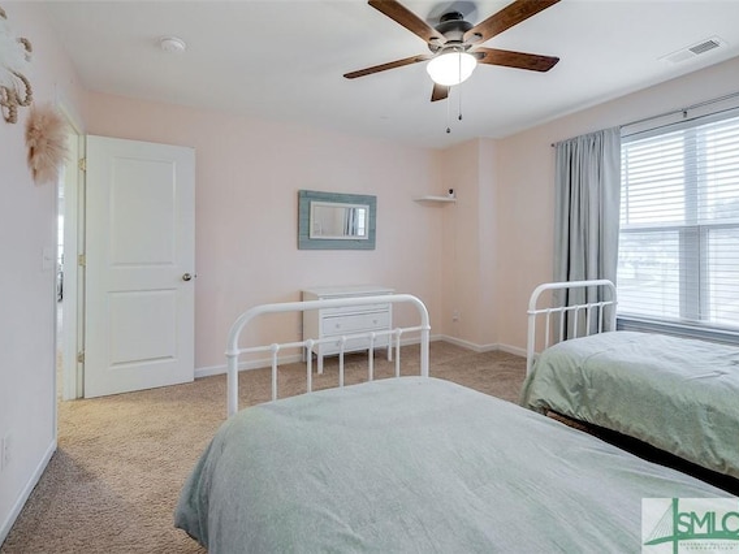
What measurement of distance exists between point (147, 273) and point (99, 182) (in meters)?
0.76

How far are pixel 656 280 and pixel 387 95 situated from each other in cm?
260

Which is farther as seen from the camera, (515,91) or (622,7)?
(515,91)

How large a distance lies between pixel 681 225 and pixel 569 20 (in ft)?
5.82

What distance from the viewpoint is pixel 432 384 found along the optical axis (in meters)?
1.46

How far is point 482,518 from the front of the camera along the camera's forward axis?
74 cm

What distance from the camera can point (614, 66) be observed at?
2672mm

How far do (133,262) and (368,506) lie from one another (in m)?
2.92

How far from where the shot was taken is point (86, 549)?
1421mm

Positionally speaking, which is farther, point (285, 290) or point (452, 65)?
point (285, 290)

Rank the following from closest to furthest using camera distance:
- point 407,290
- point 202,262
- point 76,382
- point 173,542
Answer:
1. point 173,542
2. point 76,382
3. point 202,262
4. point 407,290

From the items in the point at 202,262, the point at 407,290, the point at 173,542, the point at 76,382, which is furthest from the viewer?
the point at 407,290

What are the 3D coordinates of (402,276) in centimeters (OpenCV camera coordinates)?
(39, -1, 458)

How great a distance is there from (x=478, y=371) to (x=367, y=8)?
3010mm

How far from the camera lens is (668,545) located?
697 millimetres

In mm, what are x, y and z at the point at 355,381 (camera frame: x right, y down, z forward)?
(-123, 907, 3265)

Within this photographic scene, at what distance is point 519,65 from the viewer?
213cm

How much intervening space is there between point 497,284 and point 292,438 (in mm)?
3808

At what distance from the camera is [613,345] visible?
86.9 inches

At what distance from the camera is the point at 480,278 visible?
4296 millimetres

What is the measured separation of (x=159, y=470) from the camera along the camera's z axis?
1939 mm

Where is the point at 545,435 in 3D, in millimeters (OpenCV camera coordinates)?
(507, 457, 1106)

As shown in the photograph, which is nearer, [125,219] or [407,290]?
[125,219]
